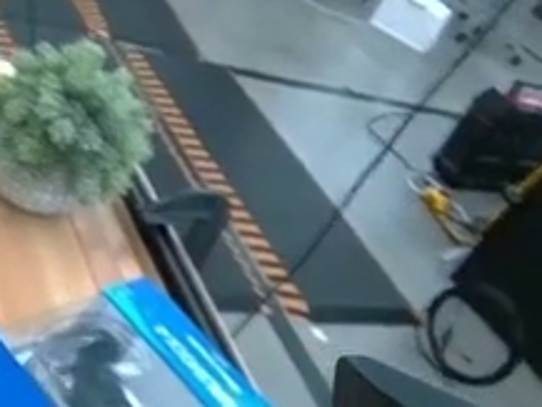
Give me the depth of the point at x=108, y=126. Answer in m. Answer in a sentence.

The distance between the lens and the point at x=108, y=126 is 0.627 meters.

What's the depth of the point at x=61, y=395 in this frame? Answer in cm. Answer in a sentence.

Looking through the camera, the point at x=61, y=395 is about 45.6 centimeters away.

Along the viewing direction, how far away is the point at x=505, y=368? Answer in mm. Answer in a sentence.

The point at x=505, y=368 is at a depth of 2396 millimeters.

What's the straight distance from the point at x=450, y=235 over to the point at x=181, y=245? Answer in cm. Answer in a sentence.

The distance separating the point at x=450, y=235 and the point at x=181, y=245 is roughly 247.0 centimeters.

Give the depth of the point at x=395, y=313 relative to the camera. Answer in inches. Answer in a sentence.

The distance from the camera to the point at x=395, y=313 is 97.8 inches.

